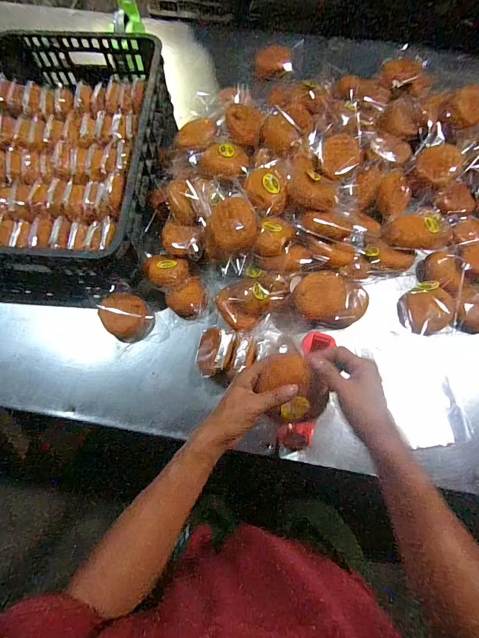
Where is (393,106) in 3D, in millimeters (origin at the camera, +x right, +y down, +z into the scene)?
(395, -546, 835)

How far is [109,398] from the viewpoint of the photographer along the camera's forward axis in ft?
2.199

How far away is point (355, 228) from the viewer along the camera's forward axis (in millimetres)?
658

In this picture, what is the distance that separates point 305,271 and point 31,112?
2.519 ft

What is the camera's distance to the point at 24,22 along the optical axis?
1090mm

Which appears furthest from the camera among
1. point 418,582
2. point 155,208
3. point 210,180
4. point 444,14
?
point 444,14

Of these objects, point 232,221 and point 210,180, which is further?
point 210,180

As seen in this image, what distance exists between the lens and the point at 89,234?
0.670 meters

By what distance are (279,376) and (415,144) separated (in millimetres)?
727

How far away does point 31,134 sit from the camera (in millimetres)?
762

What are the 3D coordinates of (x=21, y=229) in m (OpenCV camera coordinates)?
(-0.452, -0.186, 0.675)

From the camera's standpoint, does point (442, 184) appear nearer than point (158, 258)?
No

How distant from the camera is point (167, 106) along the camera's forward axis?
853 mm

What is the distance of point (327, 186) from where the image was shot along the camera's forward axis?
62.5 centimetres

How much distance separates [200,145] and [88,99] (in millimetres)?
326

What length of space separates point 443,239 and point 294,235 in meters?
0.363

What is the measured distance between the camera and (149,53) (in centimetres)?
77.8

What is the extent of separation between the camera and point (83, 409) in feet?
2.172

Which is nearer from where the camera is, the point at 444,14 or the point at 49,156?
the point at 49,156

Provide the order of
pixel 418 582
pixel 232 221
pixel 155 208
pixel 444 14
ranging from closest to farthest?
pixel 418 582 → pixel 232 221 → pixel 155 208 → pixel 444 14

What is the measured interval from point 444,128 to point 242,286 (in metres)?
0.612

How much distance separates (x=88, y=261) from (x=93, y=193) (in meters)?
0.152

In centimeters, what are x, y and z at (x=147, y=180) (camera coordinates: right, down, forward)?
(-21.0, -31.8, 74.5)
